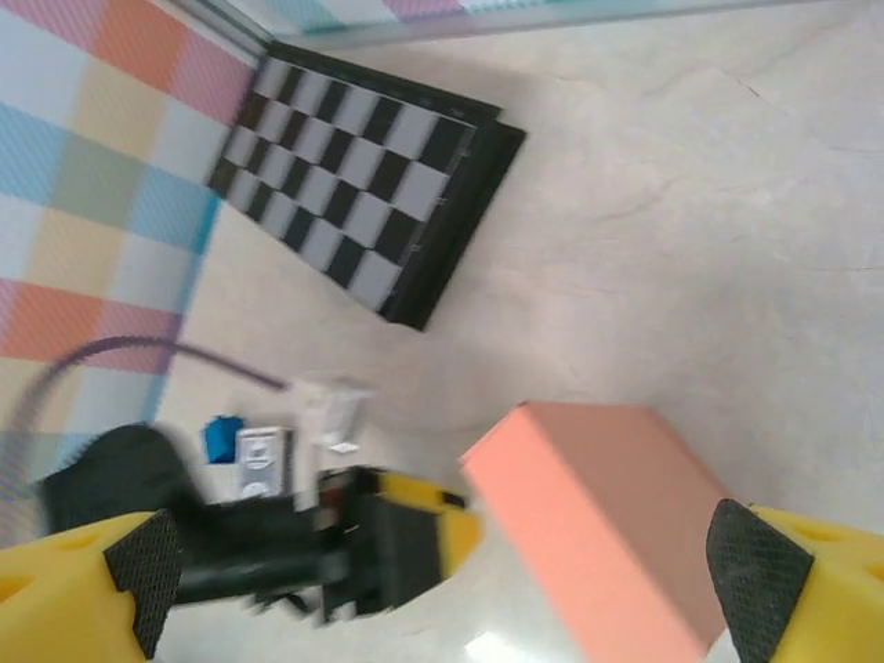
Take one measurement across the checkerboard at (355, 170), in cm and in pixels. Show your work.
Actual size ~ 17.7 cm
Edge pixels: (308, 261), (403, 80)
Size in pixels = sqrt((403 - 308)**2 + (261 - 80)**2) = 204 px
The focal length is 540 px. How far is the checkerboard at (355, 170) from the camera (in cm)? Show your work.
Depth = focal length * actual size / size in pixels = 540 * 17.7 / 204 = 46.9 cm
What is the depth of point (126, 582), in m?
0.079
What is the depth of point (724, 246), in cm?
32.5
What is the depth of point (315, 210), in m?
0.500
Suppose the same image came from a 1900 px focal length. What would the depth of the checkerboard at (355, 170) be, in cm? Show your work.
Depth = focal length * actual size / size in pixels = 1900 * 17.7 / 204 = 164.9 cm
